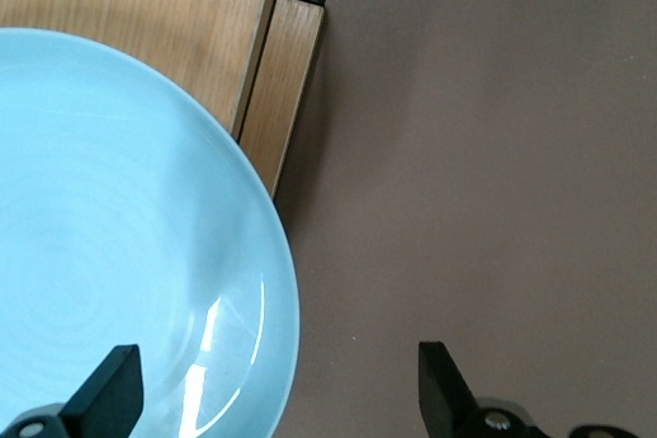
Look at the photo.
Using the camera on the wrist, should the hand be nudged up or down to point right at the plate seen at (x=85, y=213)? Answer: Up
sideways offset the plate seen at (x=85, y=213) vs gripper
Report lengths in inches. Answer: 3 inches left
